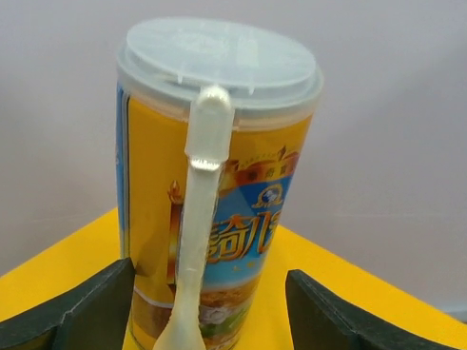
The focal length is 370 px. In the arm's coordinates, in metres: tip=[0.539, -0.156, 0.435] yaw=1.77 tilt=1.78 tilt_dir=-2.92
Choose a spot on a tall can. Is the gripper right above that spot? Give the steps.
Tall can: pixel (223, 52)
Going straight down, the gripper lands at: (209, 273)
Gap right in the picture ≈ -0.005 m, after correcting for the viewing angle (in raw pixels, the point is right of the landing spot)
Gap up in the picture ≈ 0.025 m
Picture right, in the arm's axes = (cos(yaw), sin(yaw)) = (cos(1.77), sin(1.77)) = (-0.198, 0.980)
Picture up, in the arm's axes = (-sin(yaw), cos(yaw)) = (-0.980, -0.198)
Move = gap right * picture right + gap up * picture up = -0.005 * (-0.198, 0.980) + 0.025 * (-0.980, -0.198) = (-0.024, -0.010) m
New position = tip + move = (0.539, -0.156) + (-0.024, -0.010) = (0.515, -0.166) m
Length of the move = sqrt((-0.024)^2 + (-0.010)^2) = 0.026 m
Lined up (within 0.02 m)? 0.026 >= 0.02, so no
